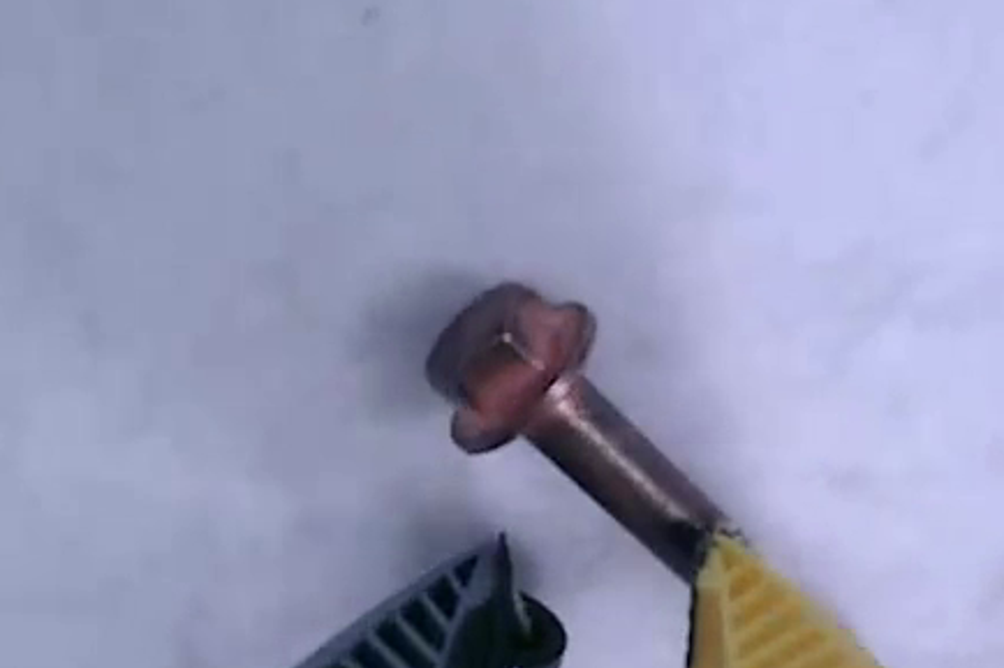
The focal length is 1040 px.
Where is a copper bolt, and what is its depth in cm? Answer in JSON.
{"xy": [510, 359], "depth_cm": 11.0}
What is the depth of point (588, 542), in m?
0.13
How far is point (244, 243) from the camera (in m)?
0.11
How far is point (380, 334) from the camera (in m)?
0.11
